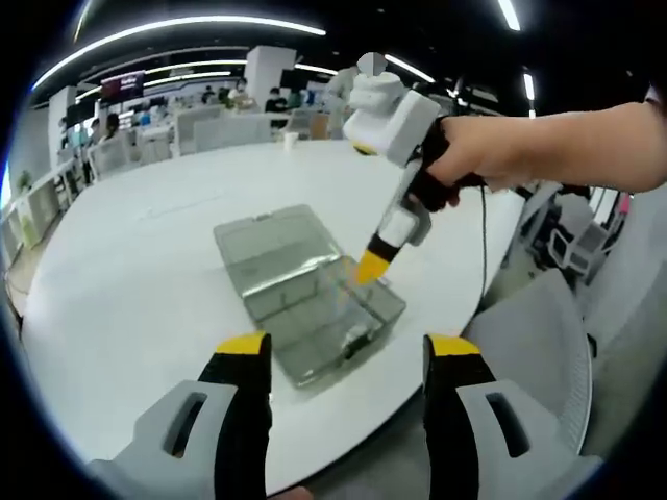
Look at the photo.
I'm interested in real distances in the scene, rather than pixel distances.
| line length the spot at pixel (301, 377) to the spot at pixel (532, 250) | 328 centimeters. |
| sensor-to-spot at pixel (161, 224) distance | 38 centimeters. |
| distance from camera to the spot at pixel (532, 274) | 179 centimeters. |
| the spot at pixel (532, 250) depth from viewpoint | 219 centimeters. |
| camera-to-spot at pixel (299, 194) distance | 58 centimeters. |
